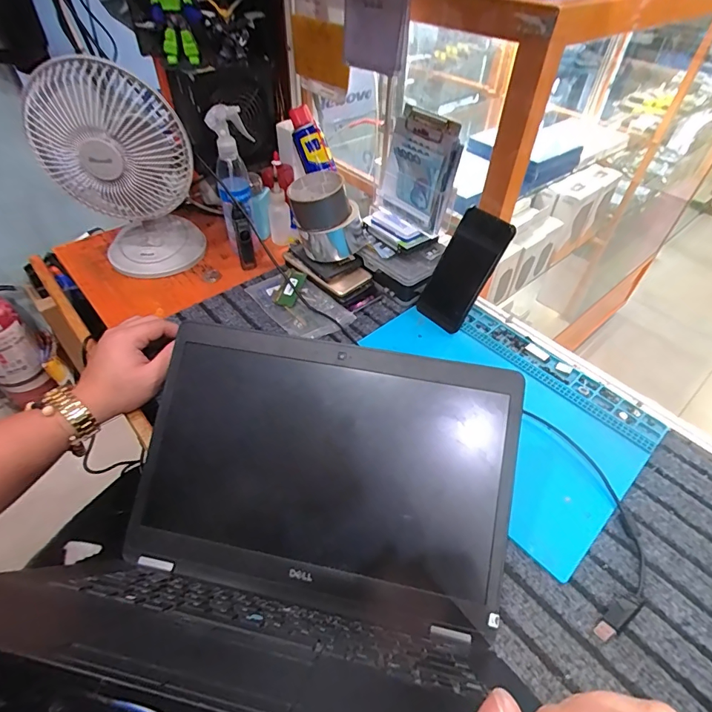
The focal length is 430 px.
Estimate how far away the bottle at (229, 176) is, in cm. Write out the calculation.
Edges: (210, 107), (238, 254)
True size ≈ 22.5 cm
Apparent size = √((238 - 210)² + (254 - 107)²) = 150 px
Distance = focal length · true size / apparent size = 430 · 22.5 / 150 = 64.5 cm
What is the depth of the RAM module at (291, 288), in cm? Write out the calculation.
Edges: (298, 271), (280, 306)
True size ≈ 5.8 cm
Apparent size = √((298 - 280)² + (306 - 271)²) = 39 px
Distance = focal length · true size / apparent size = 430 · 5.8 / 39 = 63.9 cm
